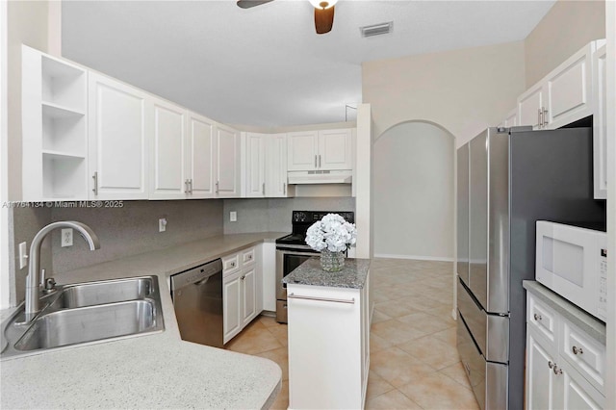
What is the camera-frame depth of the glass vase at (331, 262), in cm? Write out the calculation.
Edge pixels: (320, 260), (345, 260)
Real size parallel to the image plane ≈ 16.8 cm
Size in pixels = 345 − 320 = 25 px
Focal length ≈ 300 px
Depth = focal length × real size ÷ size in pixels = 300 × 16.8 ÷ 25 = 201.6 cm
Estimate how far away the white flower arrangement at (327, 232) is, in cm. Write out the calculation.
Edge pixels: (305, 232), (356, 232)
Real size parallel to the image plane ≈ 32.5 cm
Size in pixels = 356 − 305 = 51 px
Depth = focal length × real size ÷ size in pixels = 300 × 32.5 ÷ 51 = 191.2 cm
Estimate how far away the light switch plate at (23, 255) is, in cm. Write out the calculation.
Edge pixels: (22, 242), (24, 267)
Real size parallel to the image plane ≈ 11.9 cm
Size in pixels = √((24 − 22)² + (267 − 242)²) = 25 px
Depth = focal length × real size ÷ size in pixels = 300 × 11.9 ÷ 25 = 142.8 cm
